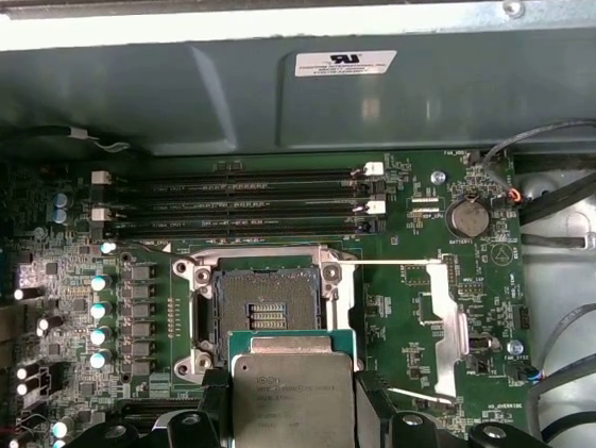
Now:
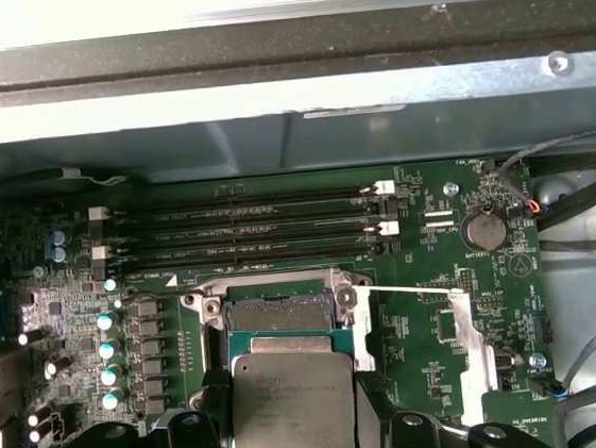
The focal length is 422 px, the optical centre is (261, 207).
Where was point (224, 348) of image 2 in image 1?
[212, 316]
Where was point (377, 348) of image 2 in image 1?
[359, 324]
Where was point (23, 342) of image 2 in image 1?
[19, 297]
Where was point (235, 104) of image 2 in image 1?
[228, 27]
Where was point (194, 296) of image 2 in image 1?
[186, 264]
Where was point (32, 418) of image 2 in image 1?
[21, 371]
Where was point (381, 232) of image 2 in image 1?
[369, 211]
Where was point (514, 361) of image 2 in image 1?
[491, 343]
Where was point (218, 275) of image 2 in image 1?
[210, 245]
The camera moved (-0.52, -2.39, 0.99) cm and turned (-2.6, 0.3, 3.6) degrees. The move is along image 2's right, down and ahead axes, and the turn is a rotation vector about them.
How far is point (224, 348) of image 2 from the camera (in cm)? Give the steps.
Same point in image 1: (212, 316)
Lens distortion: small
Without the rotation = (212, 316) rotated by (2.6, -0.3, -3.6) degrees = (217, 299)
Disparity in y = 299 − 348 = -49 px
Pixels from centre = 299 − 207 = 92 px
Depth = (focal length × move down − pixels from centre × move ahead) ÷ disparity = (422 × (-2.39) − 92 × 0.99) ÷ (-49) = (-1008.58 − 91.08) ÷ (-49) = -1099.66 ÷ (-49) = 22.4 cm
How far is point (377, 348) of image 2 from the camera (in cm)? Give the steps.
Same point in image 1: (359, 324)
Lens distortion: small
Without the rotation = (359, 324) rotated by (2.6, -0.3, -3.6) degrees = (362, 297)
Disparity in y = 297 − 348 = -51 px
Pixels from centre = 297 − 207 = 90 px
Depth = (focal length × move down − pixels from centre × move ahead) ÷ disparity = (422 × (-2.39) − 90 × 0.99) ÷ (-51) = (-1008.58 − 89.1) ÷ (-51) = -1097.68 ÷ (-51) = 21.5 cm
